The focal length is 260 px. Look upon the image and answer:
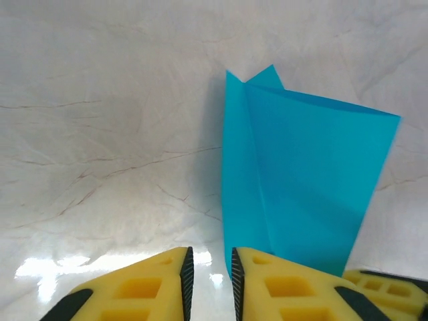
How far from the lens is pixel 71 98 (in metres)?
0.11

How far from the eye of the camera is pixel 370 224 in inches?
7.48

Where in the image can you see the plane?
[301, 181]

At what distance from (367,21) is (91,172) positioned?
0.18 metres

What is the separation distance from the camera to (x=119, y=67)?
117 millimetres

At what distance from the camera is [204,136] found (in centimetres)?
13.5

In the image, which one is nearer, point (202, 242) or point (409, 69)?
point (202, 242)

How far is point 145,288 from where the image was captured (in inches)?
2.79

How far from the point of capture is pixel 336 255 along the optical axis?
0.14m

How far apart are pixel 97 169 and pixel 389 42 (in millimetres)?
195

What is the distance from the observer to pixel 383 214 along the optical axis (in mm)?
193

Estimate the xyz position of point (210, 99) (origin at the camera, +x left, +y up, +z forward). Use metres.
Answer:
(0.000, 0.031, 0.134)

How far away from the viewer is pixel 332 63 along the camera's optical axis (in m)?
0.16

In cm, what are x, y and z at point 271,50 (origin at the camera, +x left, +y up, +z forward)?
(-3.3, 6.0, 14.2)

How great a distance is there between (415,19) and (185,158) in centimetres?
18.4

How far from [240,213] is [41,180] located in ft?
0.33

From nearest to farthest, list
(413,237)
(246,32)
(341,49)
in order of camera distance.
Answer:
(246,32)
(341,49)
(413,237)

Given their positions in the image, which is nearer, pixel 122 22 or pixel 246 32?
pixel 122 22
